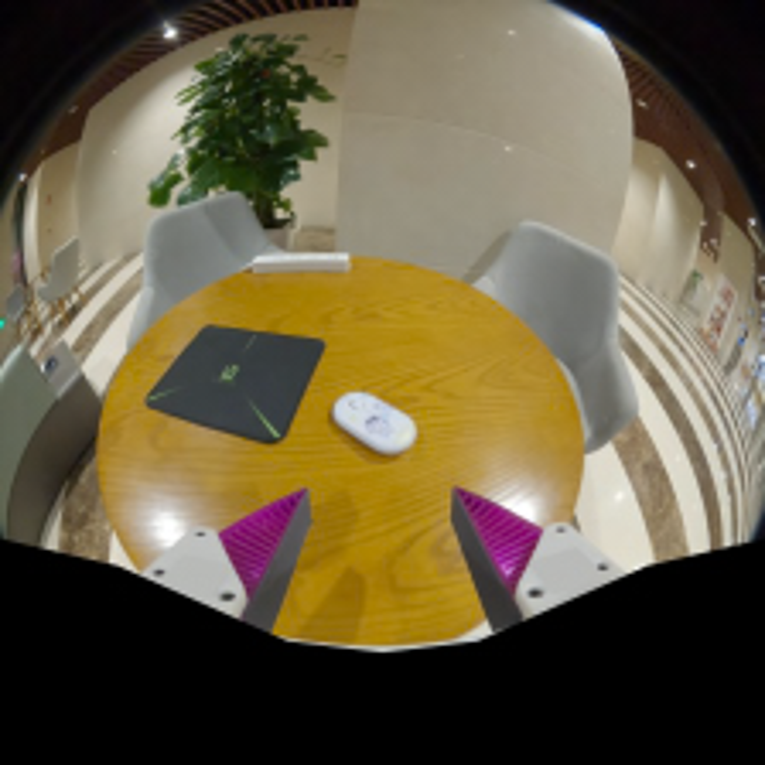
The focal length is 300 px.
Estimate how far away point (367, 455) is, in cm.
33.7
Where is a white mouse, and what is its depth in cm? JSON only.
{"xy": [377, 421], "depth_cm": 34.3}
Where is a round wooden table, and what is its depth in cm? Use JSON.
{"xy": [445, 343], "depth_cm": 50.3}
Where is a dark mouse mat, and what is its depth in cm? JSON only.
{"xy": [237, 373], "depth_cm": 40.6}
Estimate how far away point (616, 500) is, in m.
1.188
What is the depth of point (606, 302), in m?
0.923
